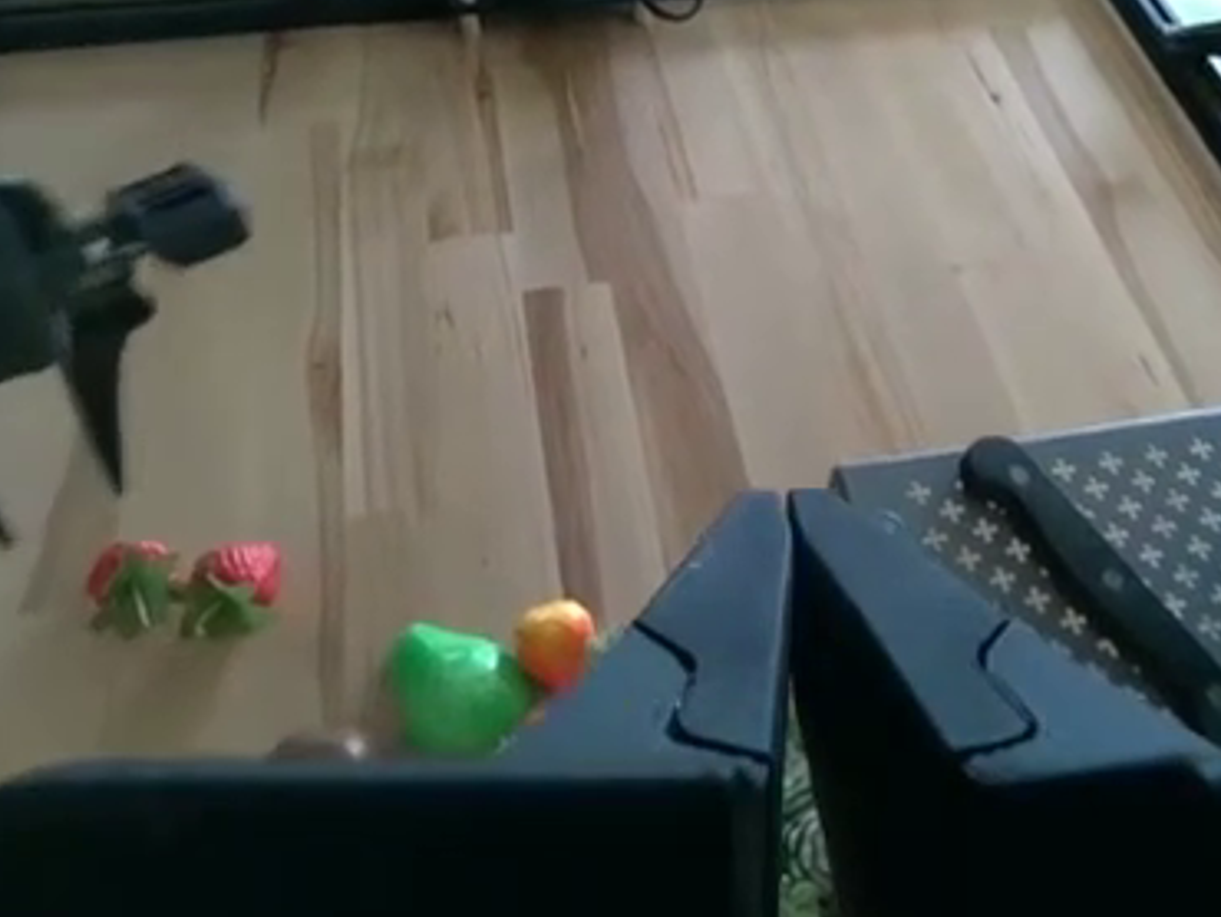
Is it the black-handled knife or the red strawberry near (232, 588) that's closer to the camera?

the black-handled knife

Can you estimate how wide the red strawberry near (232, 588) actually is? Say it as you would aloud.

three centimetres

